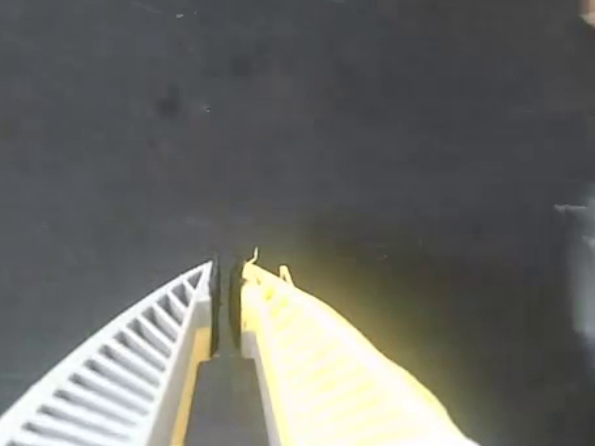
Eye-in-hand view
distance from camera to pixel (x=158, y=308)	11.1 centimetres.
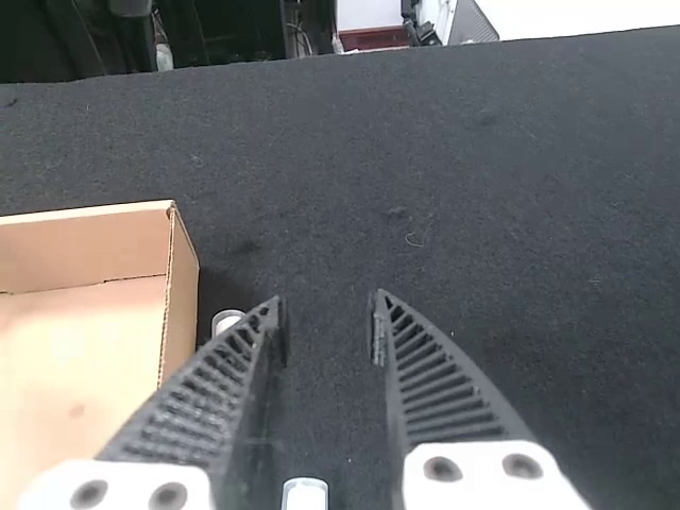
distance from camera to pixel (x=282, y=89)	36.9 centimetres.
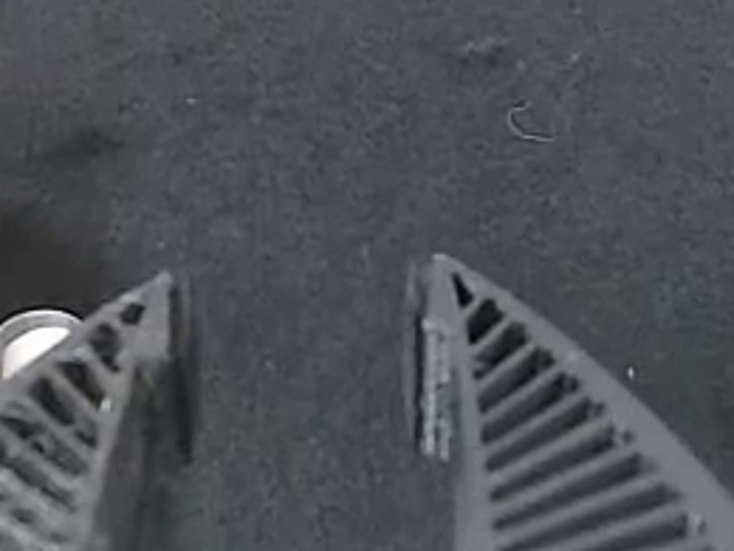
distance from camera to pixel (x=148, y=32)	28.9 centimetres.
